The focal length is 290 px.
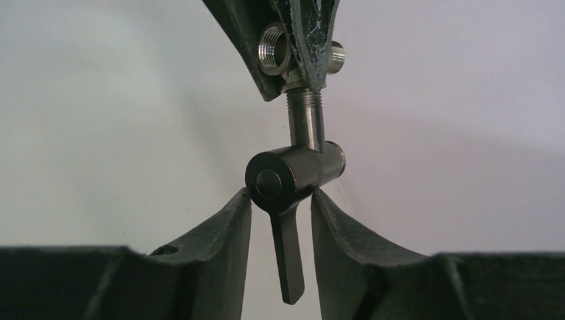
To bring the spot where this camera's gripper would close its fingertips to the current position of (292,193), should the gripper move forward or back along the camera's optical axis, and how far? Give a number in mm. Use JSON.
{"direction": "back", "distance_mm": 18}

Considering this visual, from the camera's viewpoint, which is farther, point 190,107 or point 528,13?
point 528,13

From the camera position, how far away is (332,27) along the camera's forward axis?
0.487 feet

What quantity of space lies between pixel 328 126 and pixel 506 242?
485 millimetres

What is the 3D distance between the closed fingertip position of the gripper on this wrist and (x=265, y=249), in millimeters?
367

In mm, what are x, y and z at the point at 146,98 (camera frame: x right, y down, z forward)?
(-205, -91, 422)

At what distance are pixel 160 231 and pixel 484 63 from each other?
664 millimetres

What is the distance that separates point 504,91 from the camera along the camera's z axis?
571mm

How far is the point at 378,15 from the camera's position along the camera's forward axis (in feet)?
2.09

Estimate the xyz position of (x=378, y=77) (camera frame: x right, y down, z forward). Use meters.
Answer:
(0.220, -0.195, 0.671)

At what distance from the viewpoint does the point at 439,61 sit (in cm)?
60.8

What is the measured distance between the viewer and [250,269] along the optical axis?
0.45 metres

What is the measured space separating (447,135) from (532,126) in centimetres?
14.9

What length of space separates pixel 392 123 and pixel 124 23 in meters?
0.57

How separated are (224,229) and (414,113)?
2.170ft

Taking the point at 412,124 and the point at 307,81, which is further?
the point at 412,124

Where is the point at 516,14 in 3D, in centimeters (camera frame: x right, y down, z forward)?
(43.2, -27.1, 52.9)

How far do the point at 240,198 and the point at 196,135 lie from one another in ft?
1.21

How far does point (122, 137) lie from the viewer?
0.37 m

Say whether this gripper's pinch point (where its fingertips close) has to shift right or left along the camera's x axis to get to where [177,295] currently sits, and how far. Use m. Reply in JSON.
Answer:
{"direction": "left", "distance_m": 0.018}

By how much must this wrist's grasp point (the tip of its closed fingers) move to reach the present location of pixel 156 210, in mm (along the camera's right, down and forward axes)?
(-164, 48, 221)

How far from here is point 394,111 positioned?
67.5cm

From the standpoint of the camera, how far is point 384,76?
66.6 centimetres

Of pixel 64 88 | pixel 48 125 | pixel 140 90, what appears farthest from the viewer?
pixel 140 90

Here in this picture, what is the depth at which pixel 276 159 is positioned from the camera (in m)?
0.13

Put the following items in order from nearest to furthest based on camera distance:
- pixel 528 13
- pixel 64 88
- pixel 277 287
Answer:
pixel 64 88
pixel 277 287
pixel 528 13

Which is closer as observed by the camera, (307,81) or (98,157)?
(307,81)
